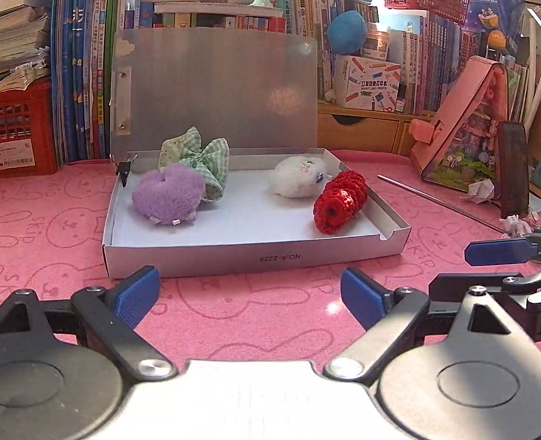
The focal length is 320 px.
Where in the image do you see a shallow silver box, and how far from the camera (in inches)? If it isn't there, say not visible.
column 251, row 259, 10.8 inches
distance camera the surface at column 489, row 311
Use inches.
3.2 inches
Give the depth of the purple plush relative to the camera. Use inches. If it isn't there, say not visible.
12.6 inches
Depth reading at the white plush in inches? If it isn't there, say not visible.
15.4 inches
